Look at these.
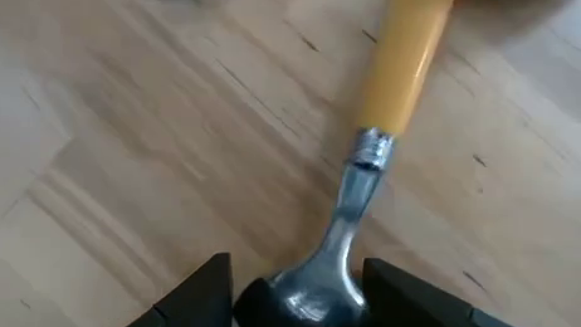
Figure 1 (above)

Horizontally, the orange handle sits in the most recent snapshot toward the right.
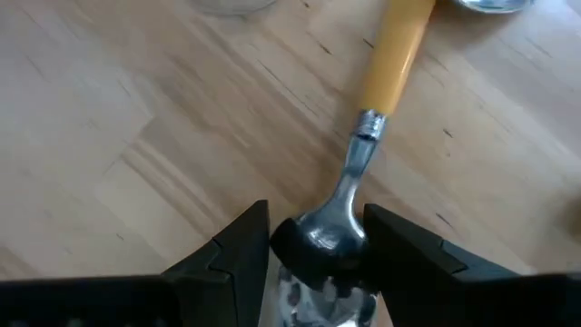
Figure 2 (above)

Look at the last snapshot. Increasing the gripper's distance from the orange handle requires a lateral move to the left.
